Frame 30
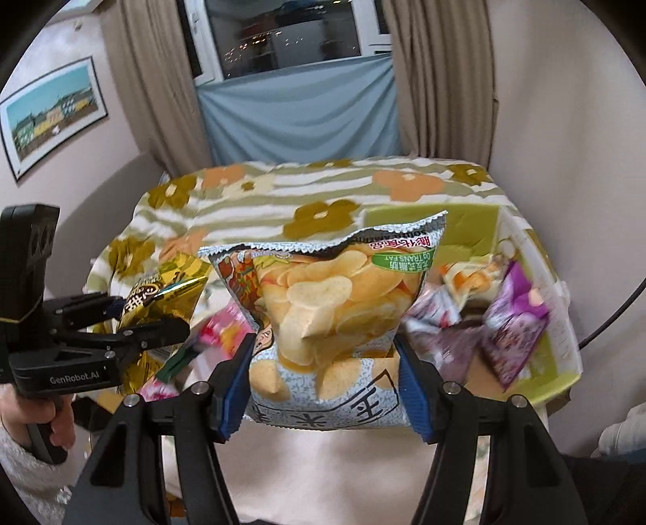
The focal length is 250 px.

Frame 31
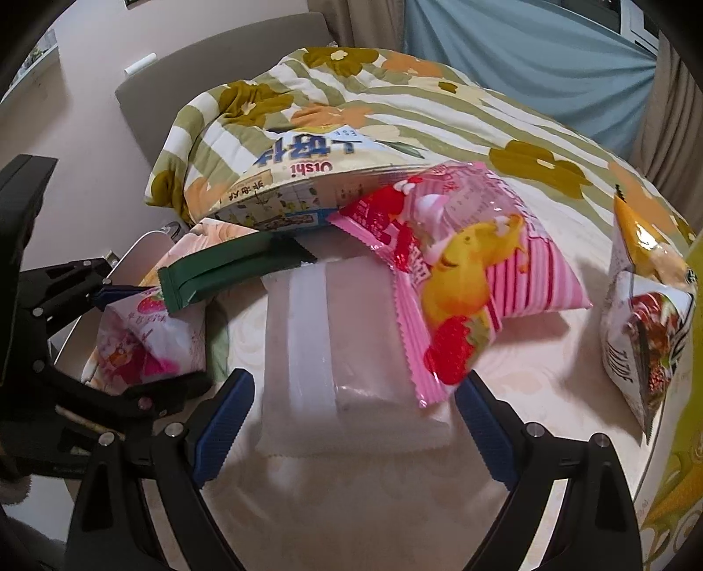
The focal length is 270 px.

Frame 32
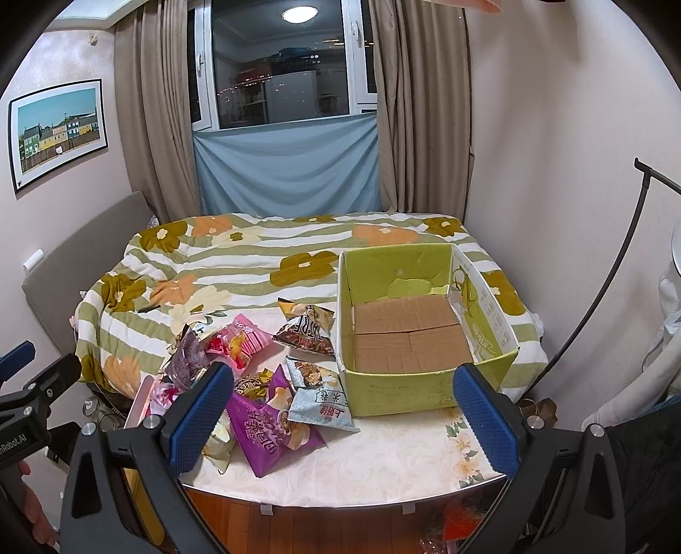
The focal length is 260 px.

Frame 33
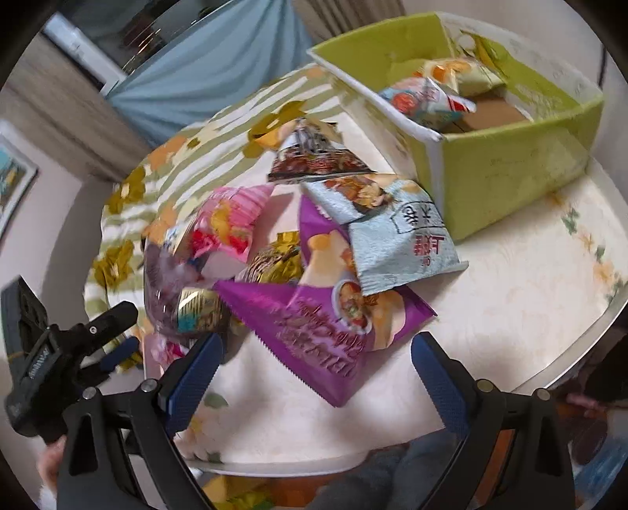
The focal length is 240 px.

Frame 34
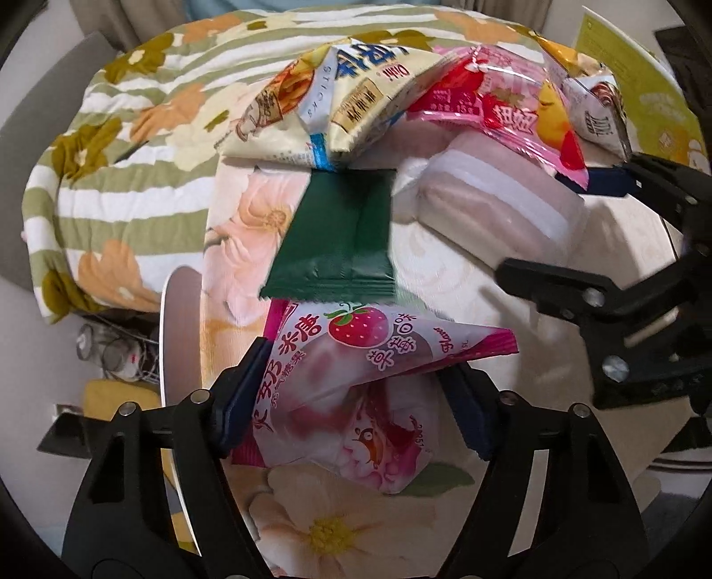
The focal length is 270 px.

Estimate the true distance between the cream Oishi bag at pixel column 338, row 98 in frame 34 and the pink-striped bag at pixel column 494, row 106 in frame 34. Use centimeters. I get 9.1 cm.
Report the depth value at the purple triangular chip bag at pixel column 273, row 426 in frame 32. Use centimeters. 28.2 cm from the camera.
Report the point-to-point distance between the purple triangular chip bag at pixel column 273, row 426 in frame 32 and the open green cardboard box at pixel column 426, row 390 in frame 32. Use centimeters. Roughly 19.9 cm in a straight line.
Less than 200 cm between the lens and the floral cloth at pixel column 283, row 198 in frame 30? Yes
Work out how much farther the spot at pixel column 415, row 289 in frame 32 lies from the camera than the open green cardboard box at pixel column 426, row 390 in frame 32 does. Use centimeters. The gap is 26.5 cm.
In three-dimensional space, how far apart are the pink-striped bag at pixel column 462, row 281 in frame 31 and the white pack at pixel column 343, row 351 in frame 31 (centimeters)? 5.2 cm or so.
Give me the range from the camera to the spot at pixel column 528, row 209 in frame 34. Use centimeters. I'd estimate 10.7 cm.
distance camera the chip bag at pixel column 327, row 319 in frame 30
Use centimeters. Around 7.6 cm.
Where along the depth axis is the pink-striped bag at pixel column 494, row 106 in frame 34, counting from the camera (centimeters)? It's 11.8 cm away.
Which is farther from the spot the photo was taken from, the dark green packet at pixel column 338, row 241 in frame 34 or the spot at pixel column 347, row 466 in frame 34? It would be the dark green packet at pixel column 338, row 241 in frame 34.
